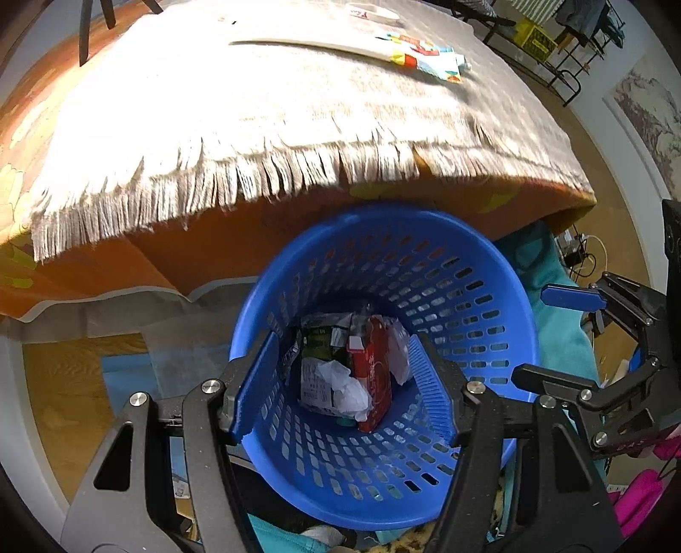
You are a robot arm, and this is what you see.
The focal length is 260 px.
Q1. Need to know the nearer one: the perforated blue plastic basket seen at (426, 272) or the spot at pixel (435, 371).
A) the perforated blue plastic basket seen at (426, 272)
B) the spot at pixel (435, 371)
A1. B) the spot at pixel (435, 371)

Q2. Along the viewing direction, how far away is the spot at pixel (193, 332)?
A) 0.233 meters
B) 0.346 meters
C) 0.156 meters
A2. B) 0.346 meters

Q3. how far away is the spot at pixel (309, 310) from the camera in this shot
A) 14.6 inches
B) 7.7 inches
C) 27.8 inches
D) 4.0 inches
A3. A) 14.6 inches

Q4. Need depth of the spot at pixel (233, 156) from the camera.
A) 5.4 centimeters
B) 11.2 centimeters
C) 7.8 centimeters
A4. B) 11.2 centimeters

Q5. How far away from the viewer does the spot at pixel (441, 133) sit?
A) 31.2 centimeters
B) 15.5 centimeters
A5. B) 15.5 centimeters

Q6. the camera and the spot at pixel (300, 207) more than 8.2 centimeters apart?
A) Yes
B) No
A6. A) Yes

